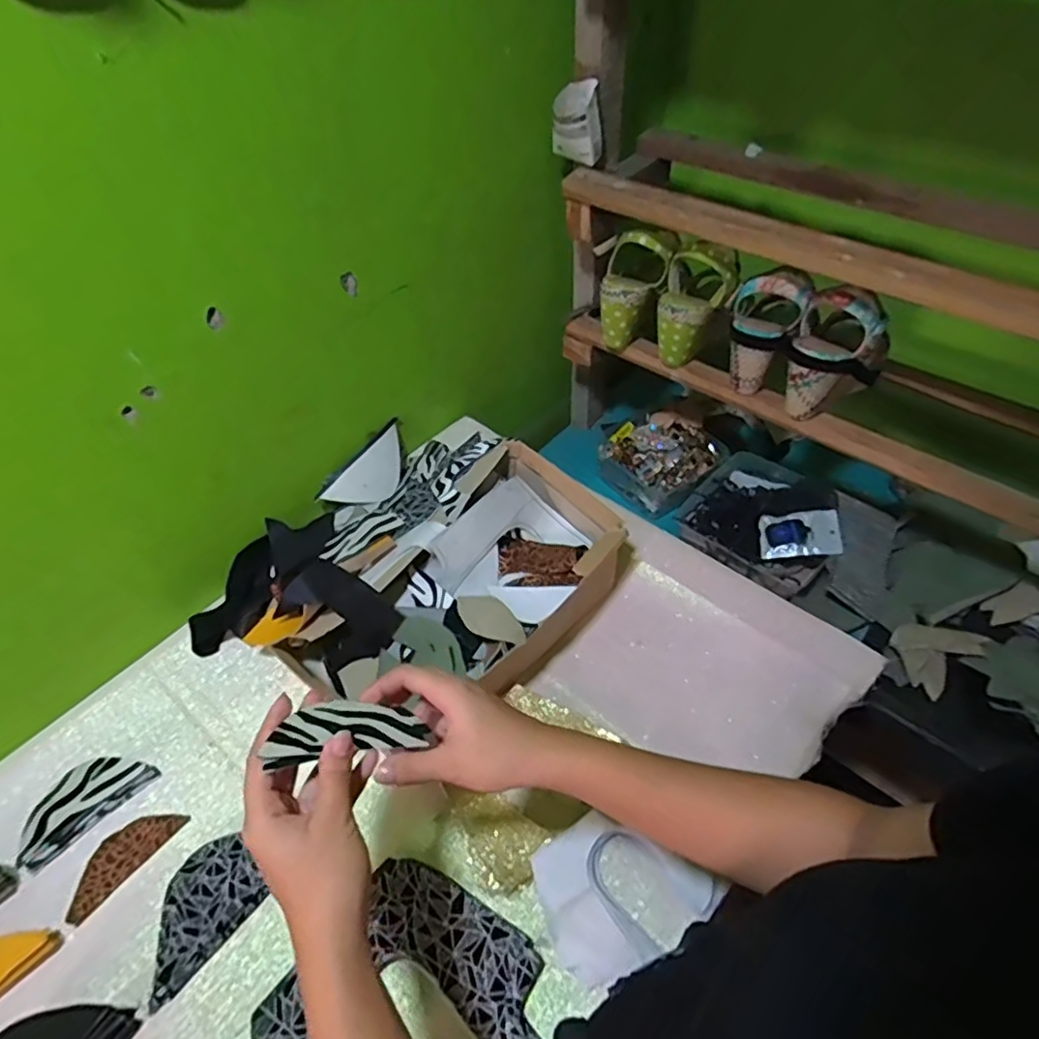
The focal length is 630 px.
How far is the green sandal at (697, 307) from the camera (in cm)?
76.7
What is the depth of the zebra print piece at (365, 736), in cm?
40.4
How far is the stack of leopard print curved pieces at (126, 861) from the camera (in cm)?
56.6
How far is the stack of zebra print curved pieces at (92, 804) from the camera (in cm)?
59.2
